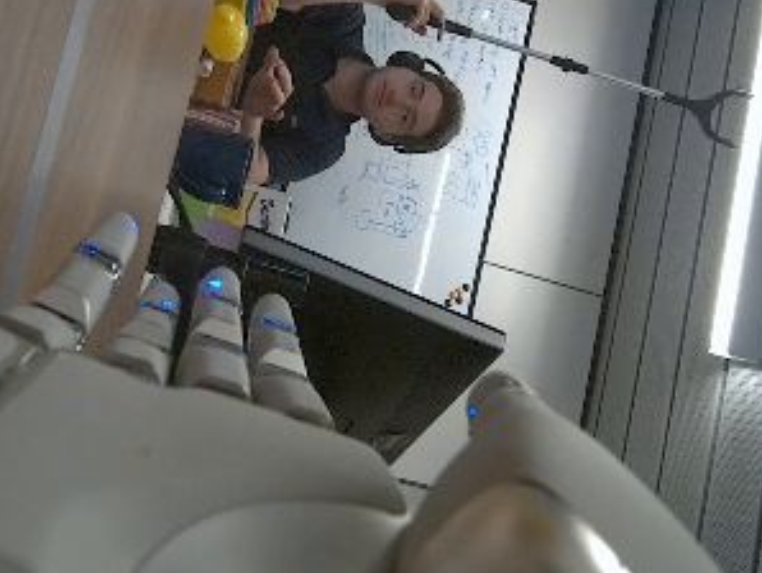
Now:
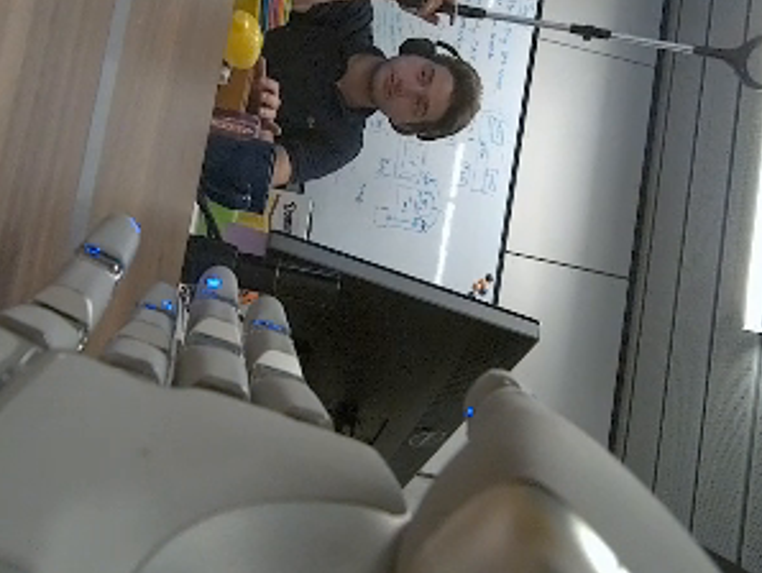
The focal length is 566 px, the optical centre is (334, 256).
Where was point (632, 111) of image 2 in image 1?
[615, 131]
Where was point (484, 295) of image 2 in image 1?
[459, 304]
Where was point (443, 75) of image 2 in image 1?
[432, 92]
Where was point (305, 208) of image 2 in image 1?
[283, 206]
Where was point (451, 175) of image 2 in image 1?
[434, 182]
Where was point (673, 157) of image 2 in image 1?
[652, 179]
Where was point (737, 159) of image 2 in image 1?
[713, 186]
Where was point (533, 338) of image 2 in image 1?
[498, 349]
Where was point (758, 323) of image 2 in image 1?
[723, 348]
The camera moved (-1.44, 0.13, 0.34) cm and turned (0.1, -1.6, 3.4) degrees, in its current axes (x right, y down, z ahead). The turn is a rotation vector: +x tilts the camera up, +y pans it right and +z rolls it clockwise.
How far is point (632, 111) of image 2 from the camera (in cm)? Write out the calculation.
Same point in image 1: (615, 131)
Lens distortion: small, but non-square pixels can throw off triangulation
Depth ≈ 237.3 cm
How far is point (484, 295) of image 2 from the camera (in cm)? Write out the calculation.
Same point in image 1: (459, 304)
Lens distortion: small
Without the rotation = (459, 304) rotated by (-0.1, 1.6, -3.4) degrees = (478, 297)
Shift in x = 478 - 484 = -6 px, too small to triangulate
Depth ≈ 204.8 cm
